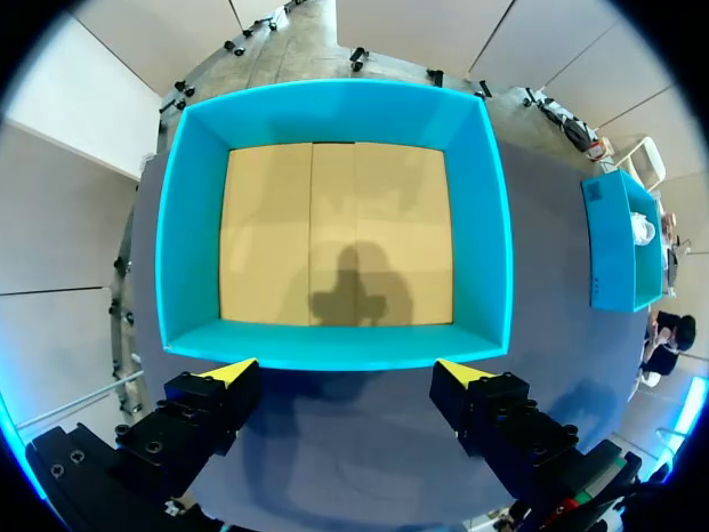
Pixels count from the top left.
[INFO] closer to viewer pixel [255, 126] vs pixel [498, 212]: Pixel [498, 212]
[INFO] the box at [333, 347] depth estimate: 24.4 cm
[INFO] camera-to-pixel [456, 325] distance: 32.4 cm
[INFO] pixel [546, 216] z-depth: 35.9 cm
